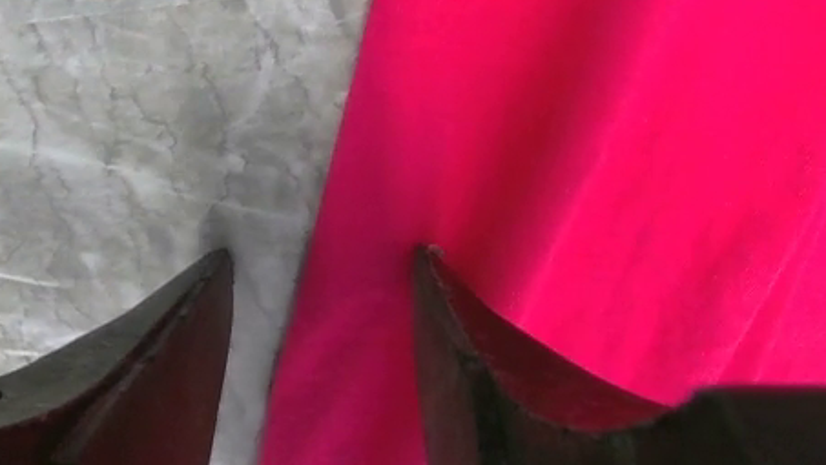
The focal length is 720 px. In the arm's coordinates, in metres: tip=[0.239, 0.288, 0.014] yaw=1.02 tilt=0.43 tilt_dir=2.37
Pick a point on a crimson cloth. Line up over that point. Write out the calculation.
Crimson cloth: pixel (631, 93)
Where the gripper would land: (318, 263)
Gap right in the picture ≈ 0.060 m
Gap up in the picture ≈ 0.037 m
Picture right, in the arm's axes = (cos(yaw), sin(yaw)) = (cos(1.02), sin(1.02)) = (0.523, 0.852)
Picture up, in the arm's axes = (-sin(yaw), cos(yaw)) = (-0.852, 0.523)
Move = gap right · picture right + gap up · picture up = 0.060 · (0.523, 0.852) + 0.037 · (-0.852, 0.523) = (0.000, 0.070) m
Target = tip + move = (0.239, 0.288) + (0.000, 0.070) = (0.239, 0.358) m
Distance to move = √(0.000² + 0.070²) = 0.070 m
Lined up before the move (within 0.02 m)? 0.070 ≥ 0.02, so no
